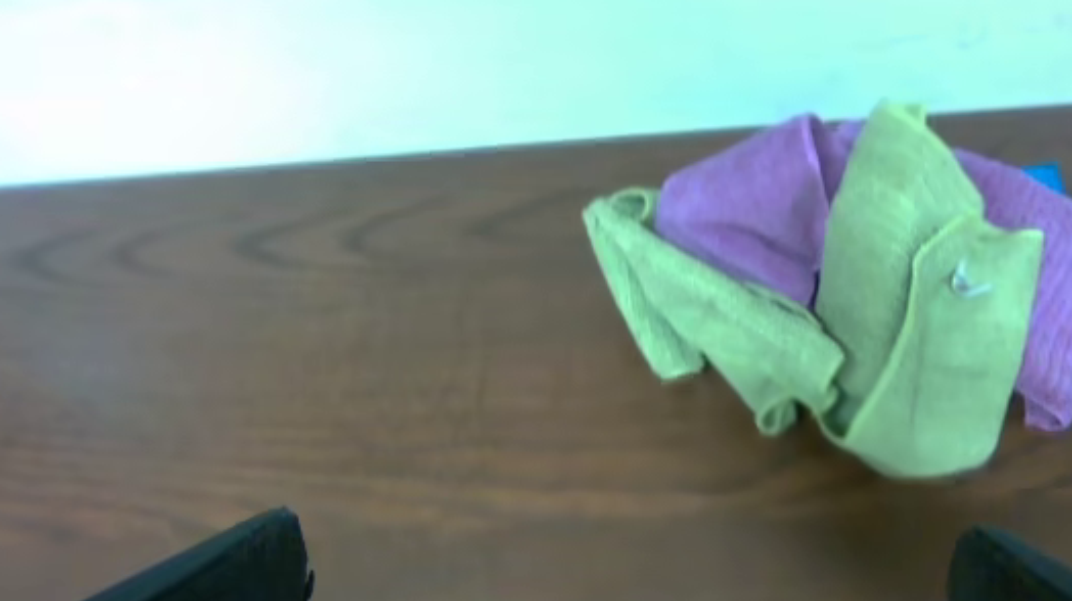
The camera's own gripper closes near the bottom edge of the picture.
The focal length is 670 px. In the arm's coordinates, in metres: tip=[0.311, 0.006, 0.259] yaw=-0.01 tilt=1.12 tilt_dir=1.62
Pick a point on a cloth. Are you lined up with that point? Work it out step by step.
Cloth: pixel (929, 272)
Going straight down, the gripper lands: below the picture
Offset right in the picture ≈ 0.141 m
Offset up in the picture ≈ 0.216 m
Picture right, in the arm's axes = (cos(yaw), sin(yaw)) = (cos(-0.01), sin(-0.01)) = (1.000, -0.010)
Picture up, in the arm's axes = (-sin(yaw), cos(yaw)) = (0.010, 1.000)
Move = offset right · picture right + offset up · picture up = 0.141 · (1.000, -0.010) + 0.216 · (0.010, 1.000) = (0.143, 0.215) m
New position = tip + move = (0.311, 0.006) + (0.143, 0.215) = (0.454, 0.221) m
Distance to move = √(0.143² + 0.215²) = 0.258 m
Lined up (within 0.02 m)? 0.258 ≥ 0.02, so no
